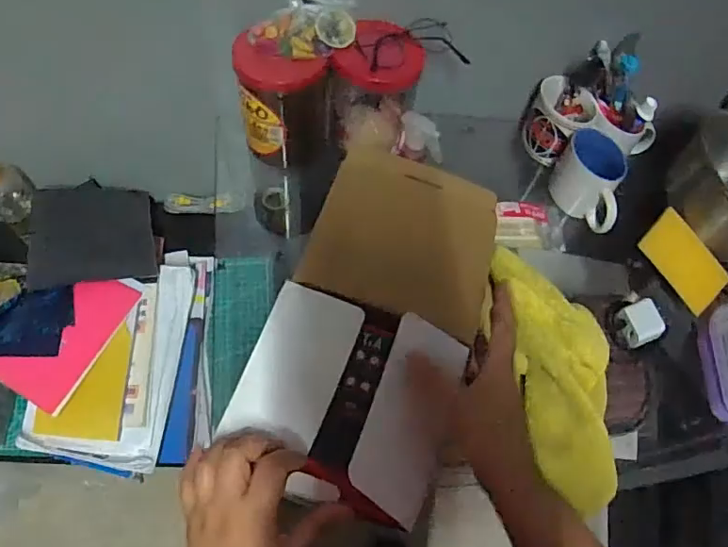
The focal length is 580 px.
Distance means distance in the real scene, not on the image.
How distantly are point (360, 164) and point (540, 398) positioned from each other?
1.010 ft

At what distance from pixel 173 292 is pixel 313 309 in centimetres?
42.5

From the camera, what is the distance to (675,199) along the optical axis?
736mm

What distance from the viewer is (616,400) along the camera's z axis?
2.826 feet

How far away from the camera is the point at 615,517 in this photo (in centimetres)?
142.5

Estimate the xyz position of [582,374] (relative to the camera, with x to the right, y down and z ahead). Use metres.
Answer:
(0.244, 0.096, 0.599)

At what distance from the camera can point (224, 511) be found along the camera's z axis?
361 mm

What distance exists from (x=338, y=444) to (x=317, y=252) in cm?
15.6

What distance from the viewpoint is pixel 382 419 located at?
411 millimetres

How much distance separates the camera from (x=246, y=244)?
904 millimetres

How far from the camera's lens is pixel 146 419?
0.727 m

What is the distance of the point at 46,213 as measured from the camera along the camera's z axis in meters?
0.846

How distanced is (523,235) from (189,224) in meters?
0.542

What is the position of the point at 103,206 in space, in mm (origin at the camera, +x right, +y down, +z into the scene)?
(-404, -117, 856)

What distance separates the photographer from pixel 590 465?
0.612 m

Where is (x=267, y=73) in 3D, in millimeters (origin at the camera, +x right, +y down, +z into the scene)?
(-91, -217, 599)
